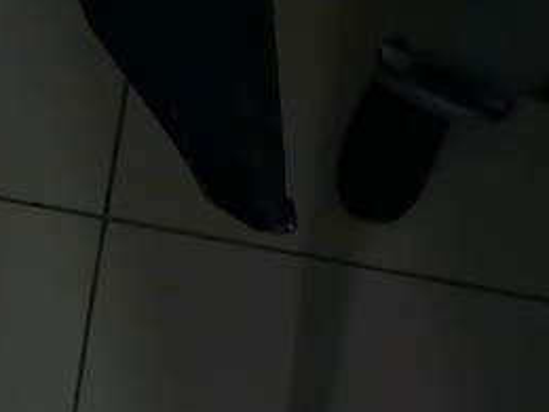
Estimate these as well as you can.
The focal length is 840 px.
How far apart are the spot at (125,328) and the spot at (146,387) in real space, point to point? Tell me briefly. Approximately 5.0 cm.
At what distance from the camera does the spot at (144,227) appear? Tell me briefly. 68.6 cm.
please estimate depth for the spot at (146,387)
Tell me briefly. Somewhere near 67.9 cm.
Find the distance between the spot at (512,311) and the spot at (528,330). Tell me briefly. Close to 2.1 cm.
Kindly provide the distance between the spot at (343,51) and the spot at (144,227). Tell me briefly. About 20.8 cm, straight-line.
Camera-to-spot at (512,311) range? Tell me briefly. It's about 65.7 cm away.
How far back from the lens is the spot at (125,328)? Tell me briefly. It's about 68.3 cm away.
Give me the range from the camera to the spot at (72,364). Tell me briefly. 68.4 cm or so.
